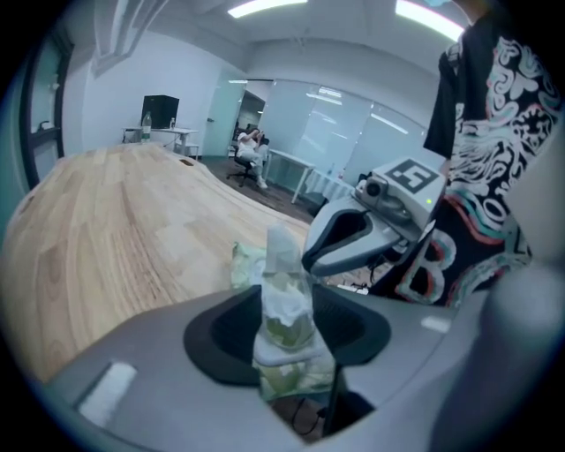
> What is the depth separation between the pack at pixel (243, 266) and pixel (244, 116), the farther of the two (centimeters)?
approximately 307.7 centimeters
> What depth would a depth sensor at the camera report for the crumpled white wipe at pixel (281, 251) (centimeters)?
approximately 13.3 centimeters
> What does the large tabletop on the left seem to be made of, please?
It seems to be made of light-coloured wood.
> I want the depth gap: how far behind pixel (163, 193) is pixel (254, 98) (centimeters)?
approximately 262.2 centimeters
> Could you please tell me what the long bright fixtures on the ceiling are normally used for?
Lighting the room
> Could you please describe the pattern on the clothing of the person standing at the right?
It has bold white swirling designs on black, with touches of red and teal.
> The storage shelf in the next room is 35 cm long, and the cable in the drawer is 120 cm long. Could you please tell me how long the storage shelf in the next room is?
35 cm
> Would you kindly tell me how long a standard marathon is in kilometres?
About 42.2 kilometres
